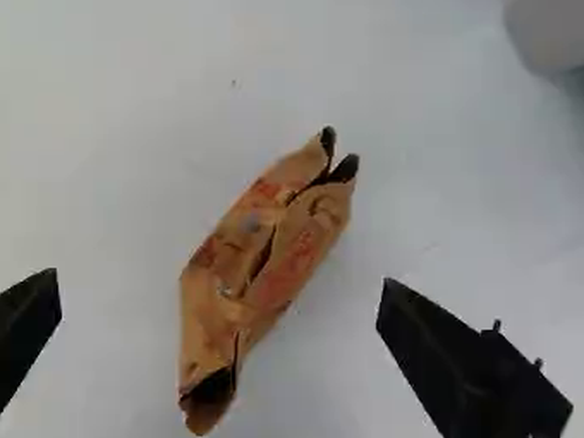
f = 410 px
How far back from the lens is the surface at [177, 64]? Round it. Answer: It's roughly 79 cm from the lens.
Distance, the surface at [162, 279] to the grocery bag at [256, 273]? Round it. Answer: About 35 cm apart.
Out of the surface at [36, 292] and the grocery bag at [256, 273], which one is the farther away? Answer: Looks like the grocery bag at [256, 273].
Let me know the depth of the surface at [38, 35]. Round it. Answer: Somewhere near 74 cm.
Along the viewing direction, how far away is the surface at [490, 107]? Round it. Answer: Its depth is about 89 cm.
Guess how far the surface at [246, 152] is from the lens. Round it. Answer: Estimated at 81 cm.
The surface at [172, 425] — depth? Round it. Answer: That's 76 cm.
